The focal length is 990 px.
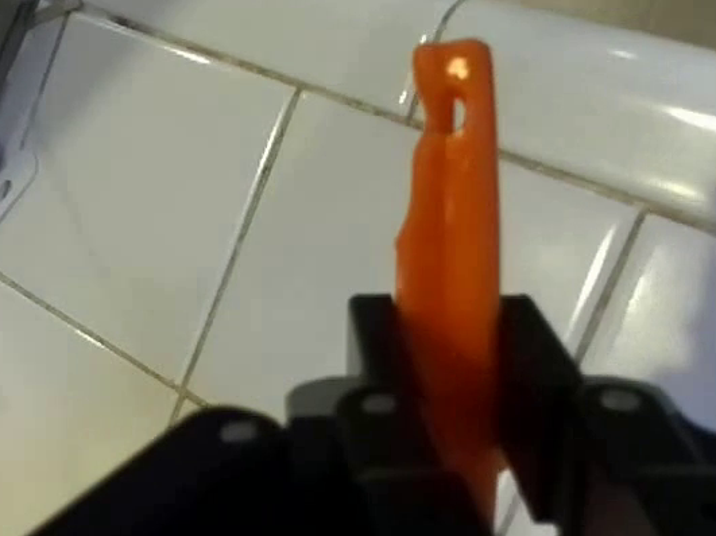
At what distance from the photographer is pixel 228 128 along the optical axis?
0.317 metres

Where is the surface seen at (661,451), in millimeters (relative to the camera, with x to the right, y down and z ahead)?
(35, 21, 120)

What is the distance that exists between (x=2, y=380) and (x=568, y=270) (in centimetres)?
21.6

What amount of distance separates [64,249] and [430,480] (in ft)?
0.889

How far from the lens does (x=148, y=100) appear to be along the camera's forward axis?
0.334 metres

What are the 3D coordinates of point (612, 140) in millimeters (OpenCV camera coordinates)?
(64, -32, 256)

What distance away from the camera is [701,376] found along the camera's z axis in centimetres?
24.3

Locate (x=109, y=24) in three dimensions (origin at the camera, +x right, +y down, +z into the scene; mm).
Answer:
(-89, -87, 346)

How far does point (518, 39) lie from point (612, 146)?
0.040 meters

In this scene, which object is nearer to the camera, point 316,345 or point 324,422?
point 324,422

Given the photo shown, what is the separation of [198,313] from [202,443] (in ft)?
0.667

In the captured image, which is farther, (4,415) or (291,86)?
(4,415)

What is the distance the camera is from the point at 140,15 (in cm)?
33.7

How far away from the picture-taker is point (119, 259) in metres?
0.336

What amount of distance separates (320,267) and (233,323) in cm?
3.6

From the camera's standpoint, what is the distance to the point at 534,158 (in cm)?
26.6

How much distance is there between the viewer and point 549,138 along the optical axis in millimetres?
264

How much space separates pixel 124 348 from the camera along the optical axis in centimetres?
33.2

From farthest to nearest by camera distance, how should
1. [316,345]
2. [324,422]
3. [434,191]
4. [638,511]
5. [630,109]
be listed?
[316,345]
[630,109]
[434,191]
[324,422]
[638,511]

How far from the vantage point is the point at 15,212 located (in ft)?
1.189

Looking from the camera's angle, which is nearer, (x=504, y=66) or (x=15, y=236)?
(x=504, y=66)

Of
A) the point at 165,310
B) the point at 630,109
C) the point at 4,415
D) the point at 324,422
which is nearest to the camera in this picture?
the point at 324,422

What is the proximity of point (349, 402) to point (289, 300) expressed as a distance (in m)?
0.172
